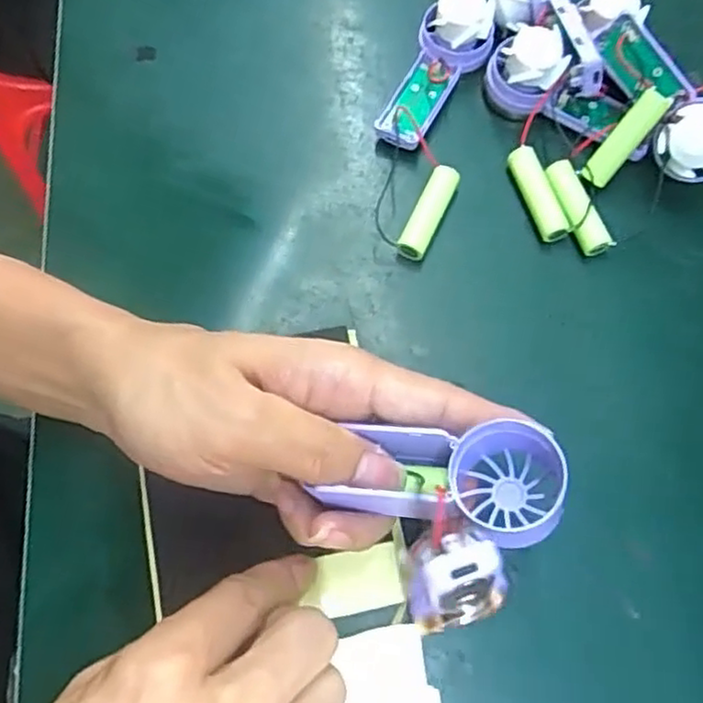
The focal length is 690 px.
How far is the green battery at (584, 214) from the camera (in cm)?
35.0
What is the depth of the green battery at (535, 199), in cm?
35.5
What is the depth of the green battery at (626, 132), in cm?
34.4
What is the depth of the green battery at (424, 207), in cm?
35.1
